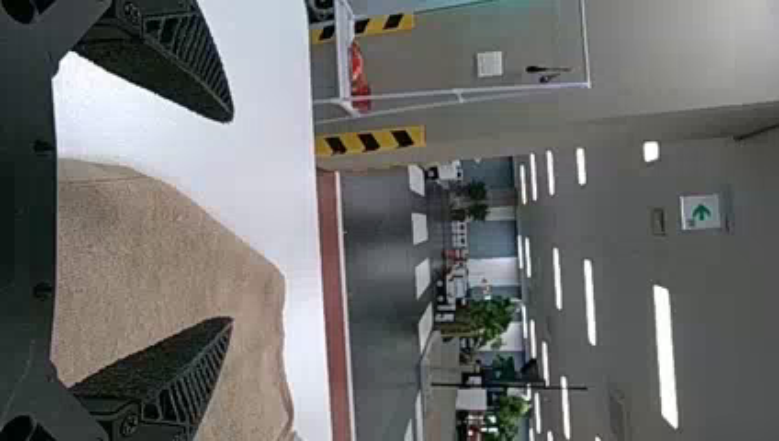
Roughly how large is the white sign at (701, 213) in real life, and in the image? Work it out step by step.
Physical span ≈ 22.3 cm
Opposite edges: (700, 194), (702, 227)
Span in the image = √((702 - 700)² + (227 - 194)²) = 33 px
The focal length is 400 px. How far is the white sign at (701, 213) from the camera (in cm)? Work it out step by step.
Depth = focal length · physical span / span in the image = 400 · 22.3 / 33 = 270.3 cm
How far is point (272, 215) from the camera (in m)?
0.476
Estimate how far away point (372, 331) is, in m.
3.857
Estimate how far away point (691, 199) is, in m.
2.673
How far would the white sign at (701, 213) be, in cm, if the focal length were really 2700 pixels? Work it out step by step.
Depth = focal length · physical span / span in the image = 2700 · 22.3 / 33 = 1824.5 cm
